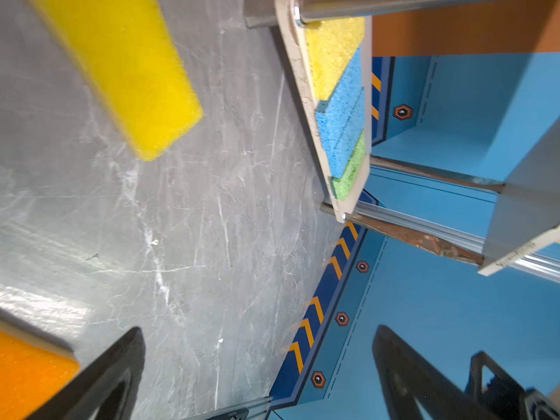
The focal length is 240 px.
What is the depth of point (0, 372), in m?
0.152
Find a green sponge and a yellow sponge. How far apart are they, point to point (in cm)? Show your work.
Green sponge: pixel (341, 184), depth: about 42.8 cm
Yellow sponge: pixel (115, 37), depth: about 15.3 cm
Difference across the image: about 25.2 cm
Depth difference = 42.8 - 15.3 = 27.5 cm
Straight-line distance = sqrt(difference across the image^2 + depth difference^2) = sqrt(25.2^2 + 27.5^2) = 37.3 cm
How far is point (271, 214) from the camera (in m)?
0.424
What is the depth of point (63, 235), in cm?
17.7
